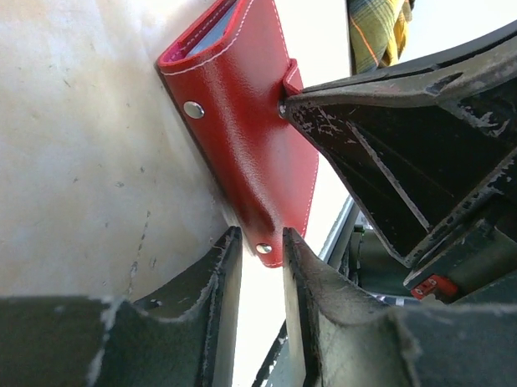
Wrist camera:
What's the distance to the red card holder at <230, 82> from the camera position (millimetres)? Just the number.

116

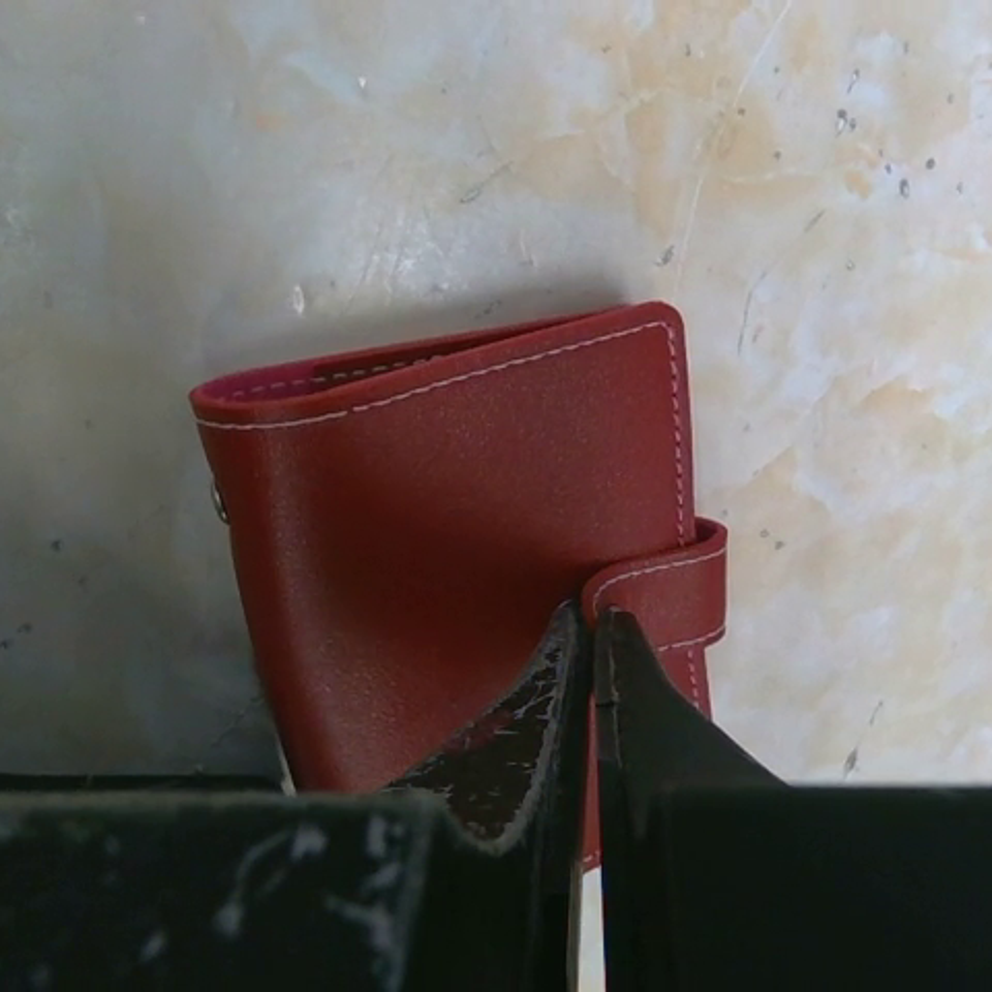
What's the distance to the red card holder at <453, 474> from the camera position (millimetres)? Just the number.

135

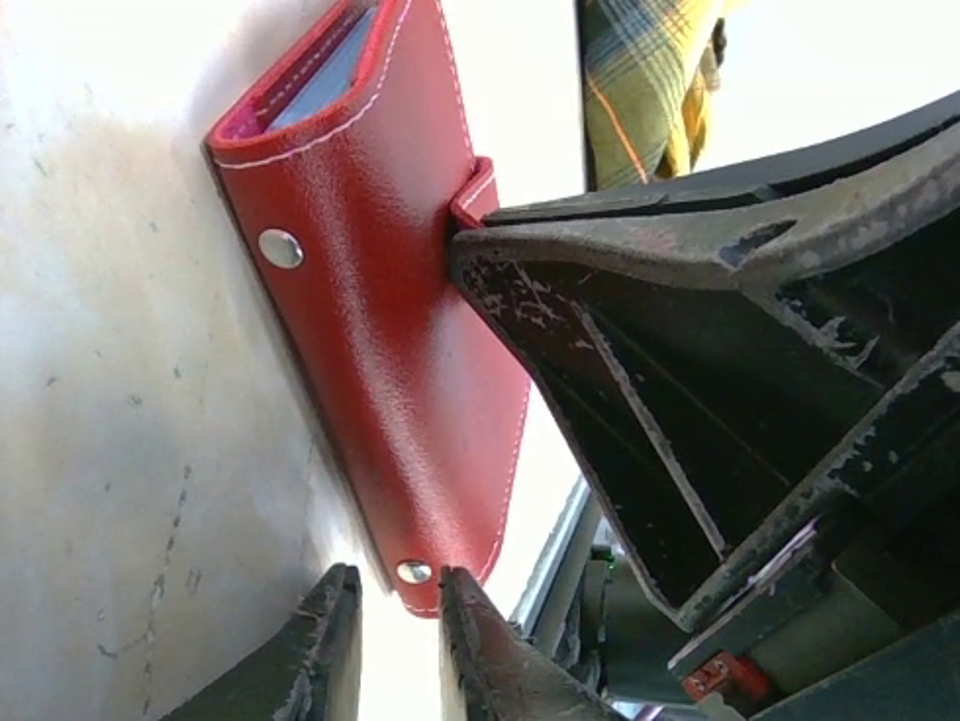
What's the distance to the red card holder at <353, 185> from the camera position (millimetres)? Just the number.

123

